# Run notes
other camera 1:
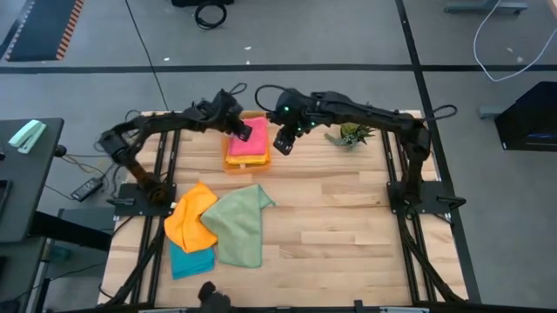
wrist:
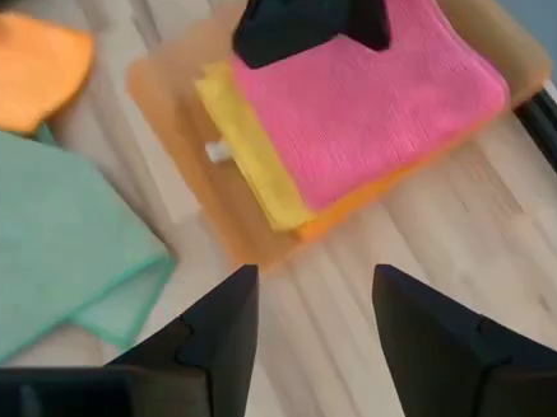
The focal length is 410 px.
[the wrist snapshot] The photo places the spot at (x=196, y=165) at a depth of 361 millimeters.
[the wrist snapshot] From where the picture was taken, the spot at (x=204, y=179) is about 357 millimeters away.
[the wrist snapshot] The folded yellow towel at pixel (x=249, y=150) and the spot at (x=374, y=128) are 97 millimeters apart.
